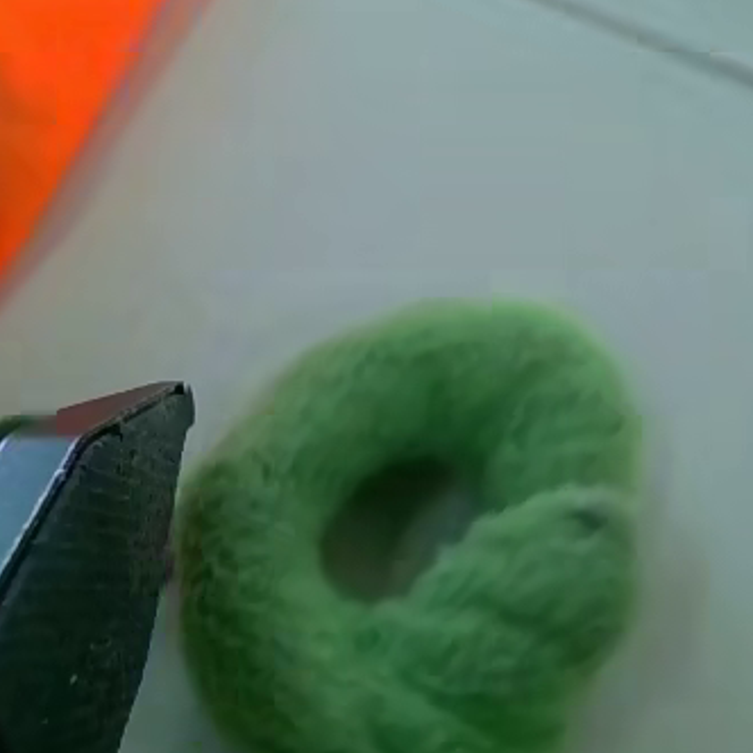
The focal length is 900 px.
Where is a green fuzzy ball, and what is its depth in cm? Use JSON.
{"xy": [398, 708], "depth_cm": 9.6}
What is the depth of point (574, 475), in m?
0.112
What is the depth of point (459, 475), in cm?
12.4
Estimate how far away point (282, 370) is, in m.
0.131
